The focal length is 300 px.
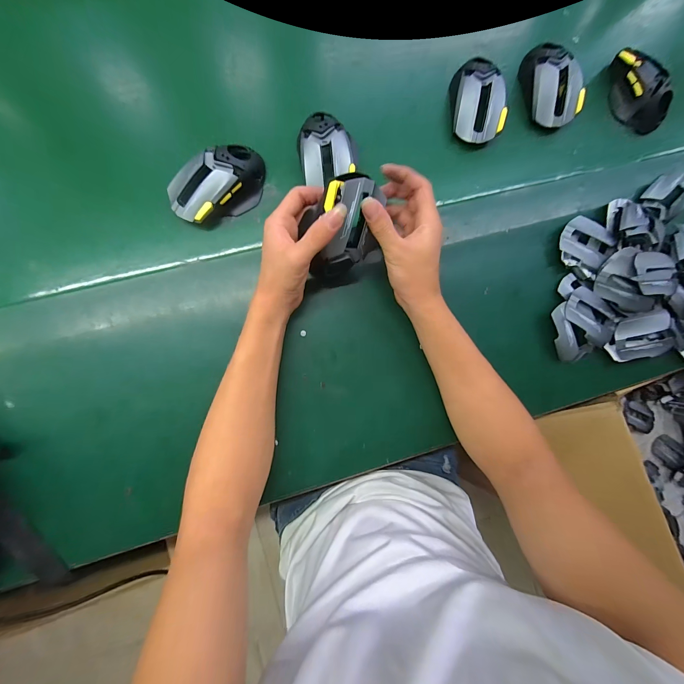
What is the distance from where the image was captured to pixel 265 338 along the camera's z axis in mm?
312

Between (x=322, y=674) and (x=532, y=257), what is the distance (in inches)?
18.66

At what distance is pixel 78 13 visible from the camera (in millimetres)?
654

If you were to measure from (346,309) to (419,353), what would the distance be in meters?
0.104

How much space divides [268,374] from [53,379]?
24.5 cm

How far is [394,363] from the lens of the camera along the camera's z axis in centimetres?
37.3

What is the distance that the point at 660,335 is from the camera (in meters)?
0.402

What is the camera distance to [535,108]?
1.326 ft

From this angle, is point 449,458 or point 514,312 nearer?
point 514,312

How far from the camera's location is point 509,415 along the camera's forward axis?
1.067ft

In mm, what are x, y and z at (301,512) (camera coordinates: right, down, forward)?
(-62, 260, 463)

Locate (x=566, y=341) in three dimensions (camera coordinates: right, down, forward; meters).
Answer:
(0.288, 0.000, 0.389)

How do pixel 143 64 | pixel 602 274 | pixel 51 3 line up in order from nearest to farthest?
1. pixel 602 274
2. pixel 51 3
3. pixel 143 64

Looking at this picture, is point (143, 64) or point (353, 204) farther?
point (143, 64)

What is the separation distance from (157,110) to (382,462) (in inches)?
44.47

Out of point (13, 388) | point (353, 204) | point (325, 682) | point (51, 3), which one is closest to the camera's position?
point (325, 682)

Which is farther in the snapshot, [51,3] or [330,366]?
[51,3]

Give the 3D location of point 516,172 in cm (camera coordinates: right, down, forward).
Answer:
(23.9, -23.2, 41.5)

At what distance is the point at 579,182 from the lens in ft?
1.370

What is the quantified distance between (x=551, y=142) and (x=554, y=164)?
0.104 feet

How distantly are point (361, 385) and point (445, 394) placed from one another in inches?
3.98

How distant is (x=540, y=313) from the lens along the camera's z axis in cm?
39.1

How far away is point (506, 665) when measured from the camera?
18.6 centimetres
